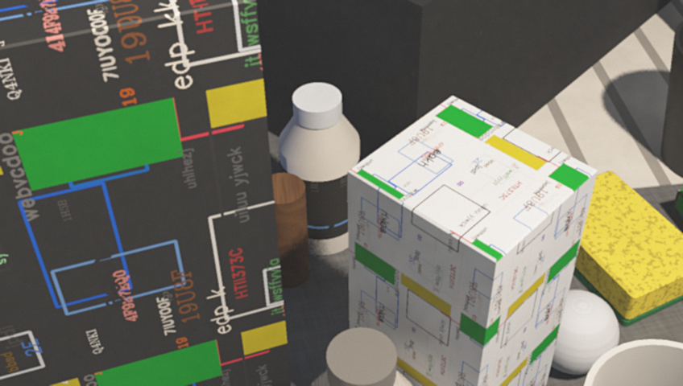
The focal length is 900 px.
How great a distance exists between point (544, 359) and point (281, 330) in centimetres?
13.2

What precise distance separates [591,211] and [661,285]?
0.070 metres

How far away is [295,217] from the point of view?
0.550 meters

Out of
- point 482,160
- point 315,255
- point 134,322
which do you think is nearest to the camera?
point 482,160

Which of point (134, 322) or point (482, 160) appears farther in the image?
point (134, 322)

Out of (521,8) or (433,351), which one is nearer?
(433,351)

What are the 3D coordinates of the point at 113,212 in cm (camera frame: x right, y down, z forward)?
(-9.3, 0.8, 36.8)

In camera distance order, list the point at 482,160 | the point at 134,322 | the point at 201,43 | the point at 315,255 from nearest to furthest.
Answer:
the point at 201,43 < the point at 482,160 < the point at 134,322 < the point at 315,255

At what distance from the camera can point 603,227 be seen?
0.585 metres

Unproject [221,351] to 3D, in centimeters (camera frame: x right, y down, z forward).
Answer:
(-5.9, 7.9, 44.9)

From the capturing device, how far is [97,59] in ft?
1.048

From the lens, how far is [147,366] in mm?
438

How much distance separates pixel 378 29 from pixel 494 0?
8.3 centimetres

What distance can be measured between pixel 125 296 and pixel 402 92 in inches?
9.64

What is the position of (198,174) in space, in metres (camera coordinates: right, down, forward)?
(-0.058, -0.008, 0.369)

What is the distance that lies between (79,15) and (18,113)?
4.2 cm

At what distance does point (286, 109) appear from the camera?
677 millimetres

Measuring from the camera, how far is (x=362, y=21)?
0.564m

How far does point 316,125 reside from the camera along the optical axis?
0.548 metres

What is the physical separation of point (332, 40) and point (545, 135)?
203mm

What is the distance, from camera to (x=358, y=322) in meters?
0.436

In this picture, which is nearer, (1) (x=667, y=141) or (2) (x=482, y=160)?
(2) (x=482, y=160)

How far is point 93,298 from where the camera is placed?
0.396m
